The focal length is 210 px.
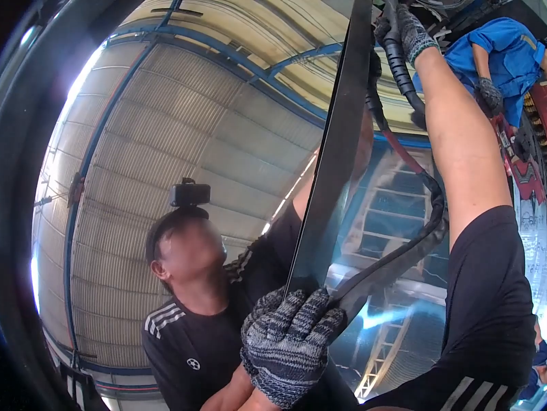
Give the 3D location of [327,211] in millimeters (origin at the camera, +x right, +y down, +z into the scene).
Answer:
(72, 8, 272)

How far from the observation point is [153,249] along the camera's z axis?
1.304 feet

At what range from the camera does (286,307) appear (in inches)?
9.21

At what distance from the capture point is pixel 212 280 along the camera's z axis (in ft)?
1.464

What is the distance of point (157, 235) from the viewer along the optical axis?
15.44 inches

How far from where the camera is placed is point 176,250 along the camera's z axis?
402 mm

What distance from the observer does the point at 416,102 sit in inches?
10.74

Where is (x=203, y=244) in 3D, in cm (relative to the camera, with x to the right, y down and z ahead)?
(-15.4, 8.6, 43.6)

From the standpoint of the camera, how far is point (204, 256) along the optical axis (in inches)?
16.68

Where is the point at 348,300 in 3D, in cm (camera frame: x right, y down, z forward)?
(11.1, 14.6, 28.3)

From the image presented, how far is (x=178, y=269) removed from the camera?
407mm

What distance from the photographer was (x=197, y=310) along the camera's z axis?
42.9 cm
